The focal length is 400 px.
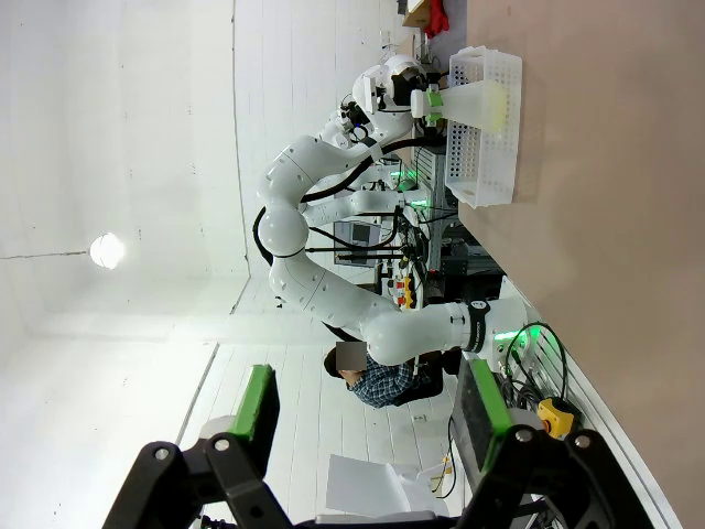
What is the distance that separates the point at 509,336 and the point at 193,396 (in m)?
3.03

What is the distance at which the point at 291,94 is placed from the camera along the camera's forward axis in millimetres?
4173

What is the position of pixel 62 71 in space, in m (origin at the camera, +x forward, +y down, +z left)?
(3.568, -2.507, 3.652)

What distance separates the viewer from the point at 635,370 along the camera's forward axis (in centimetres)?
35.1

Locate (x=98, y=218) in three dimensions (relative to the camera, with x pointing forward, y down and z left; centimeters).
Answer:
(446.7, -69.0, 335.5)

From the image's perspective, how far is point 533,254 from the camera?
23.89 inches

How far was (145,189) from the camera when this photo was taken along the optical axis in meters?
4.42

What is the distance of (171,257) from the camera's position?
4862 mm

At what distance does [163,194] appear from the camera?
14.734 feet

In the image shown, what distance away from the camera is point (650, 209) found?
1.078 ft

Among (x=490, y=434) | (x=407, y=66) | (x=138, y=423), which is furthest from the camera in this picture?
(x=138, y=423)

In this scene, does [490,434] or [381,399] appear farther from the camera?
[381,399]

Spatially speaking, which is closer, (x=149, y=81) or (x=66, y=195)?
(x=149, y=81)

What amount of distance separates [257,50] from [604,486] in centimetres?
472.8

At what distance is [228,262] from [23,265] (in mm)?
2814

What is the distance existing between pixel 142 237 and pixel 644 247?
532.3 centimetres

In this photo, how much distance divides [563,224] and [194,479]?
1.822 ft

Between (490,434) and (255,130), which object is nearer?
(490,434)

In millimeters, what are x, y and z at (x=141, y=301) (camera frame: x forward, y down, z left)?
(4527, 381, 2673)

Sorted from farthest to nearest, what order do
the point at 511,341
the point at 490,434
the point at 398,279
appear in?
the point at 398,279 > the point at 511,341 > the point at 490,434

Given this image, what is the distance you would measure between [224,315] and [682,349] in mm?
4435

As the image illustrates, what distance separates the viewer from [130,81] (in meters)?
3.84

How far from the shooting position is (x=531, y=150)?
1.938ft
